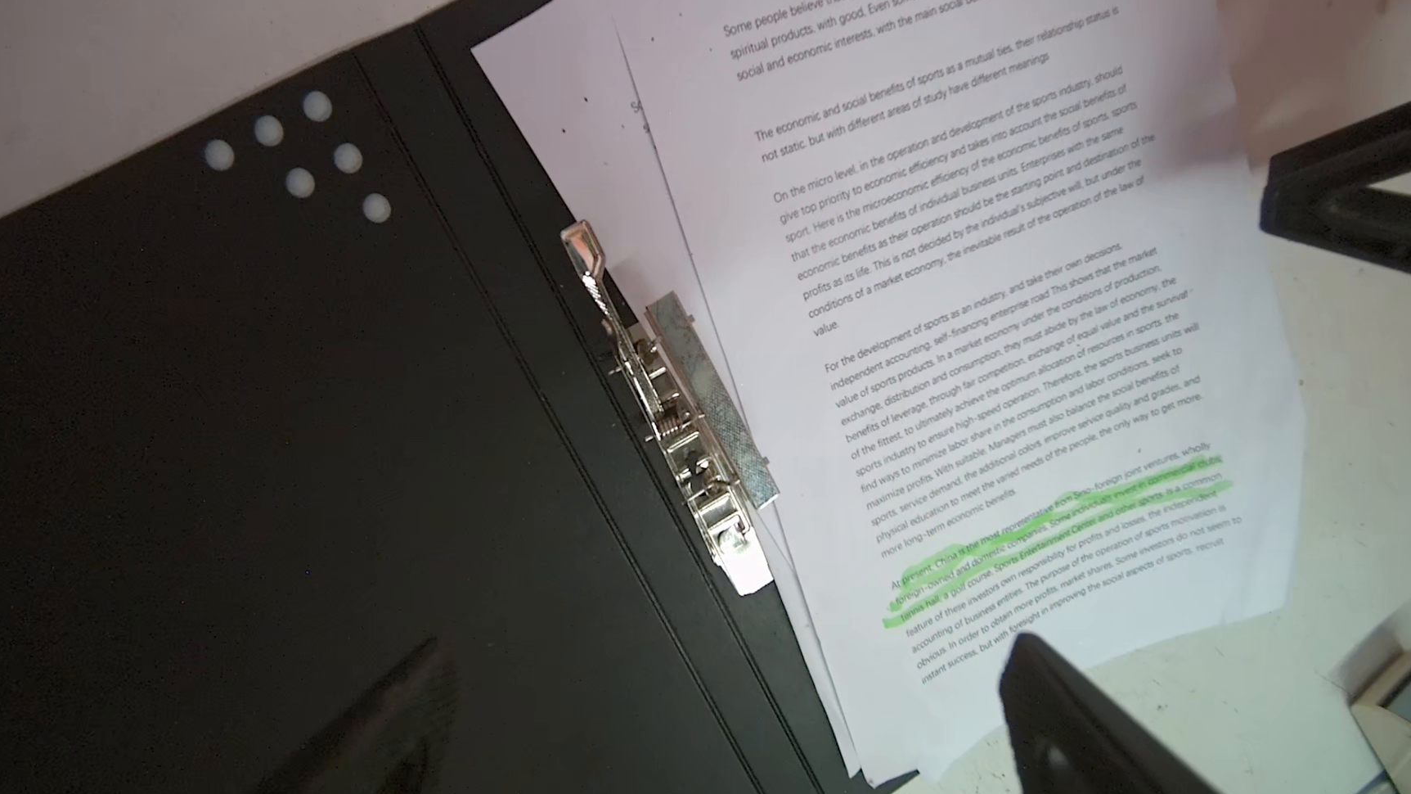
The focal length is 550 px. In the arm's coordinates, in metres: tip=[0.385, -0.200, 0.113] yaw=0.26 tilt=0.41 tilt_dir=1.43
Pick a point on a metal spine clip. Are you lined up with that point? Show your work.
Metal spine clip: pixel (720, 471)
Going straight down, the gripper lands at: (667, 495)
Offset right in the picture ≈ 0.019 m
Offset up in the picture ≈ 0.008 m
Picture right, in the arm's axes = (cos(yaw), sin(yaw)) = (cos(0.26), sin(0.26)) = (0.966, 0.257)
Picture up, in the arm's axes = (-sin(yaw), cos(yaw)) = (-0.257, 0.966)
Move = offset right × picture right + offset up × picture up = 0.019 × (0.966, 0.257) + 0.008 × (-0.257, 0.966) = (0.016, 0.013) m
Target = tip + move = (0.385, -0.200) + (0.016, 0.013) = (0.401, -0.187) m
Distance to move = √(0.016² + 0.013²) = 0.021 m
Lined up (within 0.02 m)? 0.021 ≥ 0.02, so no
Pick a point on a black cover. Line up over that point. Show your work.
Black cover: pixel (289, 450)
Going straight down, the gripper lands at: (667, 495)
Offset right in the picture ≈ -0.116 m
Offset up in the picture ≈ 0.020 m
Picture right, in the arm's axes = (cos(yaw), sin(yaw)) = (cos(0.26), sin(0.26)) = (0.966, 0.257)
Picture up, in the arm's axes = (-sin(yaw), cos(yaw)) = (-0.257, 0.966)
Move = offset right × picture right + offset up × picture up = -0.116 × (0.966, 0.257) + 0.020 × (-0.257, 0.966) = (-0.117, -0.010) m
Target = tip + move = (0.385, -0.200) + (-0.117, -0.010) = (0.268, -0.210) m
Distance to move = √((-0.117)² + (-0.010)²) = 0.117 m
Lined up before the move (within 0.02 m)? 0.117 ≥ 0.02, so no
